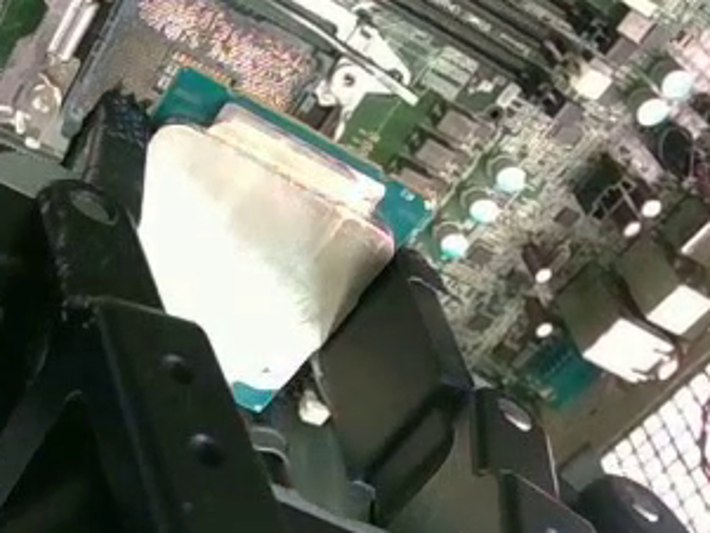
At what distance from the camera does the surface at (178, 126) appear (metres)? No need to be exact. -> I'd estimate 0.13 m.
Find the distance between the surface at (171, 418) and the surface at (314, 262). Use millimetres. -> Just about 72 mm.
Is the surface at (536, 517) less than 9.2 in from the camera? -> Yes.
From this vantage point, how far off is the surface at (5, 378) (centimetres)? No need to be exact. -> Around 10 cm.
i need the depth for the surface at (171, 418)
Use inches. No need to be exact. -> Around 3 in.
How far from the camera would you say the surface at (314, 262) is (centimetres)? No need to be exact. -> Approximately 15 cm.
